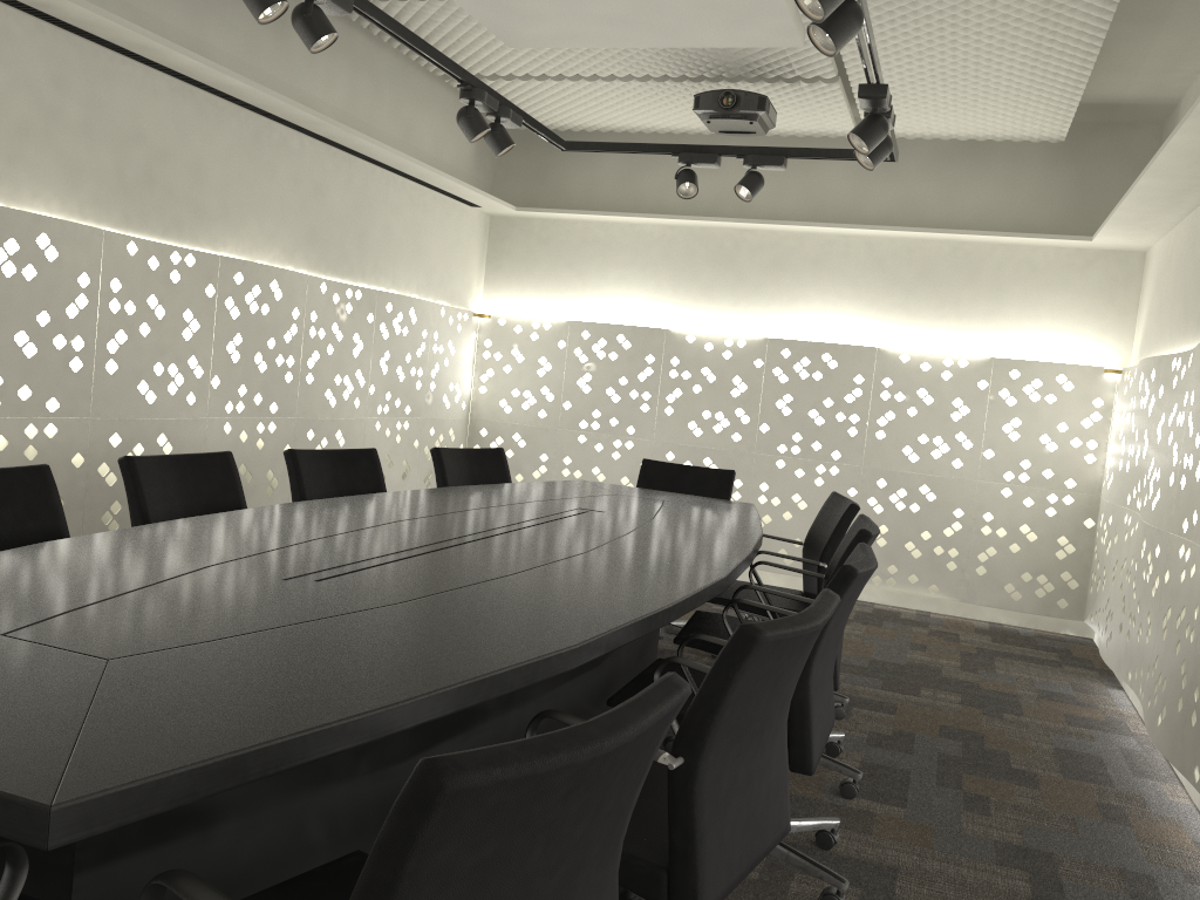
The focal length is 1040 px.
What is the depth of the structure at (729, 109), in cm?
465.6
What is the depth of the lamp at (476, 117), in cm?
377.0
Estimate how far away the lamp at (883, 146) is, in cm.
349.3
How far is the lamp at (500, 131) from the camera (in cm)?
398.1
